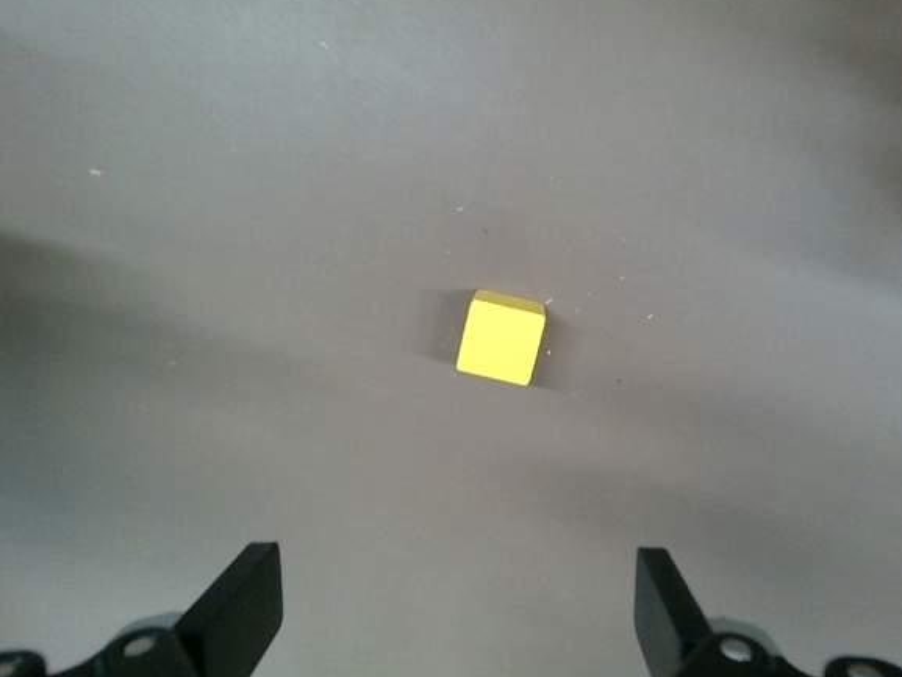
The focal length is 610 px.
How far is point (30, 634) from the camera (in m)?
0.527
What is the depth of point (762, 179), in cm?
40.9
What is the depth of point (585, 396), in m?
0.451
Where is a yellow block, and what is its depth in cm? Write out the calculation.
Location: (502, 338)
Edges: (464, 328), (539, 346)
Span in the image = sqrt((539 - 464)^2 + (346 - 328)^2) = 77 px
Physical span ≈ 5.0 cm
Depth = focal length * physical span / span in the image = 610 * 5.0 / 77 = 39.6 cm
